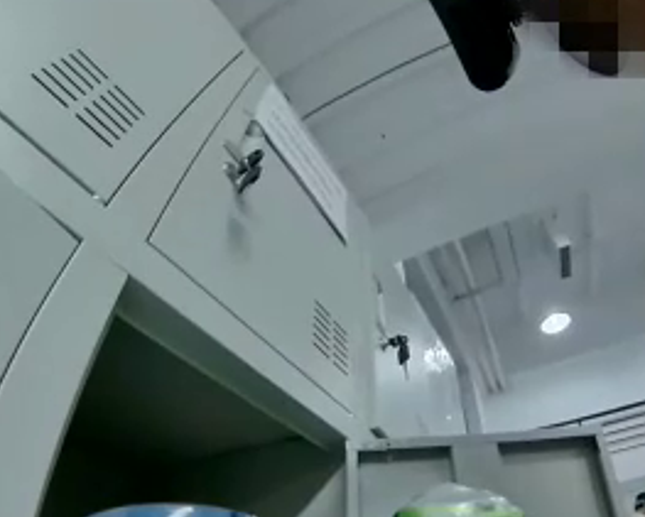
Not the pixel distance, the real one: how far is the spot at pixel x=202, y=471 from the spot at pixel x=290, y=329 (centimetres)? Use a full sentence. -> Measured in 3D, the distance from the spot at pixel x=202, y=471 to the spot at pixel x=290, y=329 is 26.5 cm.
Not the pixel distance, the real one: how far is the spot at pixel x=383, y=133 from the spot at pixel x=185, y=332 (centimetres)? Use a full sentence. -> Measured in 3D, the distance from the spot at pixel x=383, y=133 to the spot at pixel x=185, y=332 is 166.6 cm.
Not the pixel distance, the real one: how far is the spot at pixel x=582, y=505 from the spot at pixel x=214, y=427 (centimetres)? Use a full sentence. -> Measured in 3D, the distance from the spot at pixel x=582, y=505 to the spot at pixel x=214, y=427 is 37.7 cm.
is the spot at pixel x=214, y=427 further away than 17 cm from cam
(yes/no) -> Yes
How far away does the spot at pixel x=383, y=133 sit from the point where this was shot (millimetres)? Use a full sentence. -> Relative to the camera, the spot at pixel x=383, y=133 sits at a depth of 1726 mm.
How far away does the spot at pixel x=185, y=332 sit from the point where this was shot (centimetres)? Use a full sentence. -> The estimated depth of the spot at pixel x=185, y=332 from the camera is 21.6 cm.
